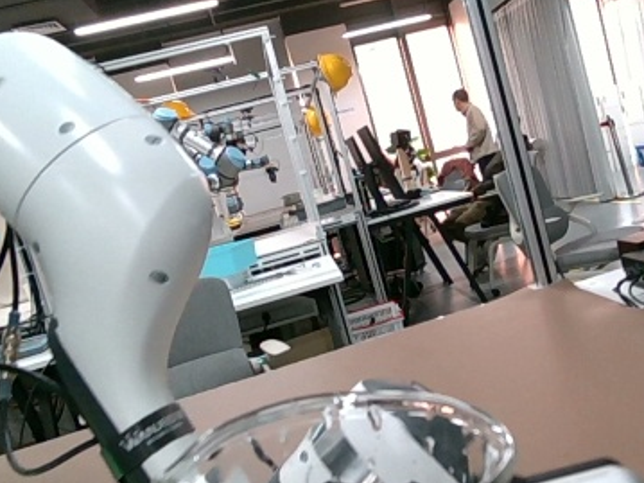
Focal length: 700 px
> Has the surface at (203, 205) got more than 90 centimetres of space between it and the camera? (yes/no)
no
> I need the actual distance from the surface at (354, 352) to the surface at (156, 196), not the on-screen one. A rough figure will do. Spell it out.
eighty-eight centimetres
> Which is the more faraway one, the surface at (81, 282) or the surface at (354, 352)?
the surface at (354, 352)
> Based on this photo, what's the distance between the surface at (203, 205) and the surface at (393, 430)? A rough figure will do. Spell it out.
thirty-six centimetres
